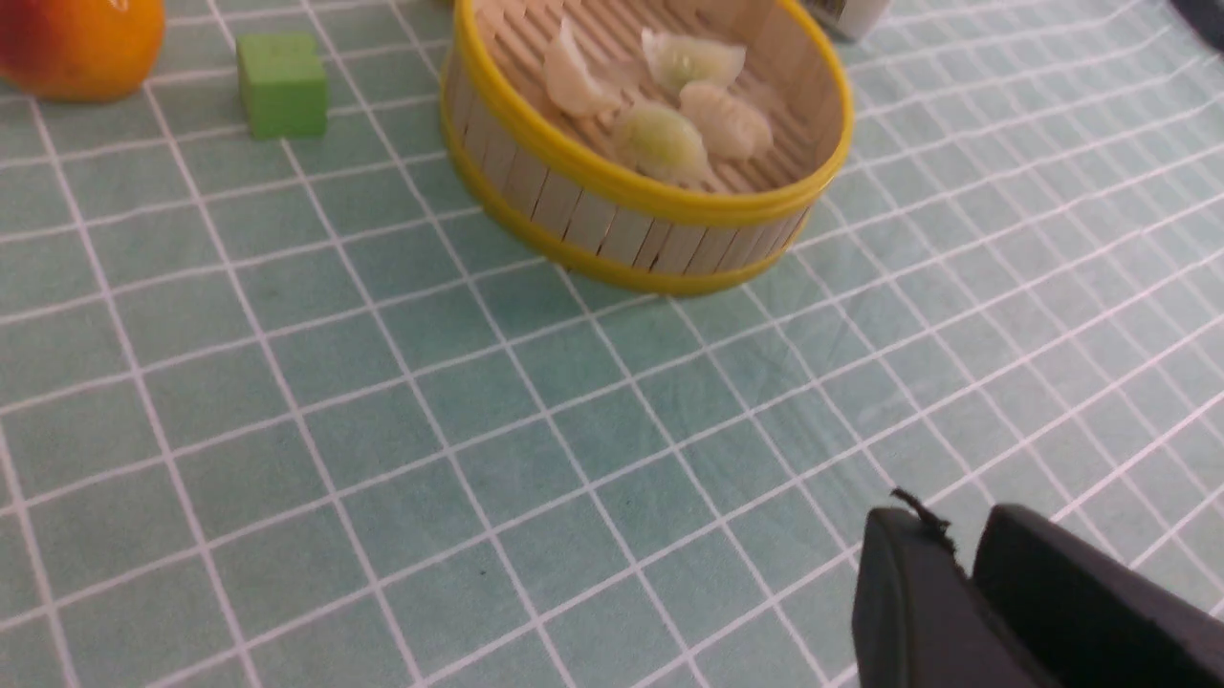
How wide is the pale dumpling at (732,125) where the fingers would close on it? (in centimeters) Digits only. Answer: 3.3
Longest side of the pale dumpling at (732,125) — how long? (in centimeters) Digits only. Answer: 5.1
